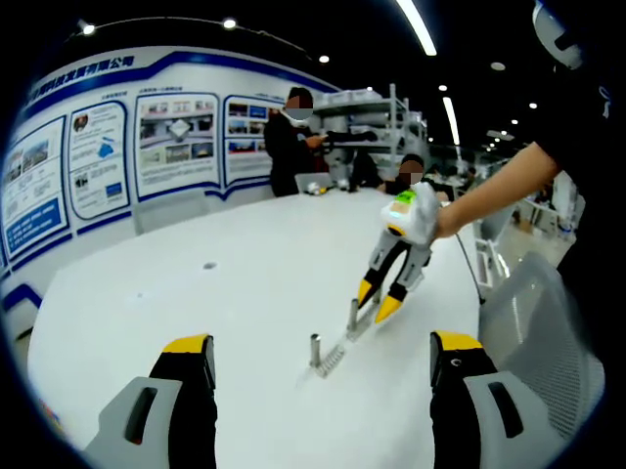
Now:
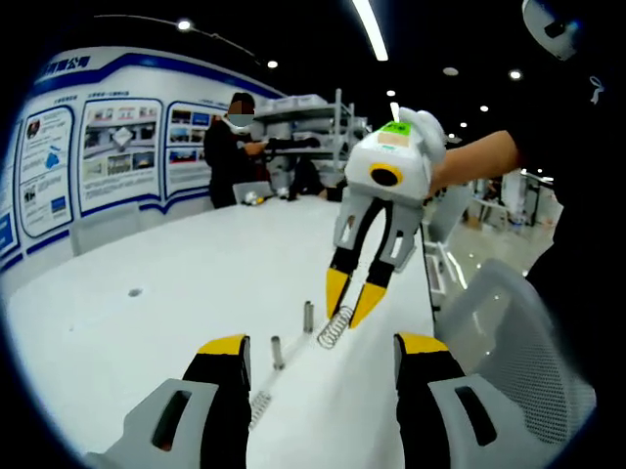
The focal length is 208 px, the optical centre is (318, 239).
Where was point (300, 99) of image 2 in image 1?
[355, 93]
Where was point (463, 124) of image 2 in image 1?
[514, 121]
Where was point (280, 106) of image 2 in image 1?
[335, 100]
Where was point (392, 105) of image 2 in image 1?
[445, 99]
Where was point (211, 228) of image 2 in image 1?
[279, 213]
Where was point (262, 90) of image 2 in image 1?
[315, 84]
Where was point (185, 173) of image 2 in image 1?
[245, 163]
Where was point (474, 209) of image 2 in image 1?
[526, 211]
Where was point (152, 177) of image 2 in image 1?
[211, 166]
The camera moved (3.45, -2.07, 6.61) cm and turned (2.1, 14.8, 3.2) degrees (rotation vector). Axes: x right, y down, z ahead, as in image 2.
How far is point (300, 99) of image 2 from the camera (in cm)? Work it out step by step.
In image 1: (355, 93)
Lens distortion: too large to triangulate
Depth by eye ≈ 223.1 cm
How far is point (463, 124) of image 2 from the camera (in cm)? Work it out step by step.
In image 1: (514, 121)
Lens distortion: too large to triangulate
Depth by eye ≈ 361.3 cm
